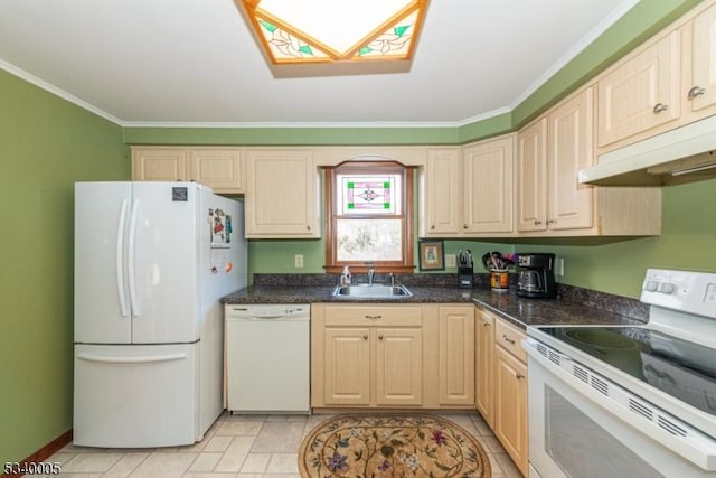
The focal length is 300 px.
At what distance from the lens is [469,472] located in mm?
1735

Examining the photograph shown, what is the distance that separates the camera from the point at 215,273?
218 centimetres

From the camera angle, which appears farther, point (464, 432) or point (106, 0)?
point (464, 432)

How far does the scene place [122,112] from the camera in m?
2.30

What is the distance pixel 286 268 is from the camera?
283 centimetres

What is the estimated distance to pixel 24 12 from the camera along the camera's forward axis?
4.35 ft

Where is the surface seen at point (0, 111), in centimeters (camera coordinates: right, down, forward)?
(-195, -69, 165)

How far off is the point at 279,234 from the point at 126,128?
1.51m

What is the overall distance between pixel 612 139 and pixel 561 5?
0.63 meters

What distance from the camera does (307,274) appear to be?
282cm

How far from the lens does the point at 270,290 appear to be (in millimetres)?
2588

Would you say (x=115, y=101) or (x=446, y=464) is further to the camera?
(x=115, y=101)

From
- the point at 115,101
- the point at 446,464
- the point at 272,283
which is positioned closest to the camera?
the point at 446,464

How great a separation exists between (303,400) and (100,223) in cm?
180

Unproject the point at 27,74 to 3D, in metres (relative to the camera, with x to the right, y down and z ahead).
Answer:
(-1.93, -0.96, 1.77)

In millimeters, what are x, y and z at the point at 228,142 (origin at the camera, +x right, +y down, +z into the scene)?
(-1079, -803, 2527)

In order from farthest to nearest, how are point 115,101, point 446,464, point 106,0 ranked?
point 115,101 → point 446,464 → point 106,0

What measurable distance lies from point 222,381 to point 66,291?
1.18 m

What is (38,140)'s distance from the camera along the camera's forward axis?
6.04 feet

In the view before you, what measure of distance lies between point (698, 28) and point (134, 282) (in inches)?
114

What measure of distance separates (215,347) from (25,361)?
99 centimetres

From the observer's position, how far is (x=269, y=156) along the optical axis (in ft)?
8.41

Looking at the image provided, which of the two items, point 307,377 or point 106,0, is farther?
point 307,377
